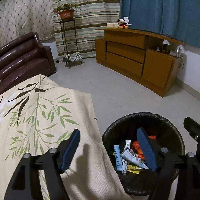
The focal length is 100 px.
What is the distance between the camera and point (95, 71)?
62.57 inches

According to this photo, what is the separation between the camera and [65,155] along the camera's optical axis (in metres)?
0.068

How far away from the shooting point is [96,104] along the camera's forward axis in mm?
1037

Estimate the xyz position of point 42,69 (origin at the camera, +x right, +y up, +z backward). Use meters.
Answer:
(-1.002, 0.527, -1.470)

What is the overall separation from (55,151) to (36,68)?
68.87 inches

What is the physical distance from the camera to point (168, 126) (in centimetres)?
24.8

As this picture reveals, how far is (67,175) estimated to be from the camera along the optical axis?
0.319 ft

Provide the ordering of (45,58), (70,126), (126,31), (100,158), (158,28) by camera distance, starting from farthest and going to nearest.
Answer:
(45,58) > (158,28) > (126,31) > (70,126) > (100,158)

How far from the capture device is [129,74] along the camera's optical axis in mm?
1327

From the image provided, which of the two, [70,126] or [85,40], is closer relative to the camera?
[70,126]

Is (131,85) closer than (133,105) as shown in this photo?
No

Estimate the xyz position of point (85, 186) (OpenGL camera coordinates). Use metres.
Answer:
(-0.020, -0.103, -0.087)

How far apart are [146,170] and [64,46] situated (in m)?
2.238

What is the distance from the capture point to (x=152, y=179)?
17.6cm

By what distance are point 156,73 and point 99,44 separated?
1065 millimetres

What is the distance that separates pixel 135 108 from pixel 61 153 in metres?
0.963

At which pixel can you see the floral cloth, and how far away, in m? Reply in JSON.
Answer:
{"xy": [33, 113], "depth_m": 0.187}

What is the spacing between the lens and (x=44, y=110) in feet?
0.626
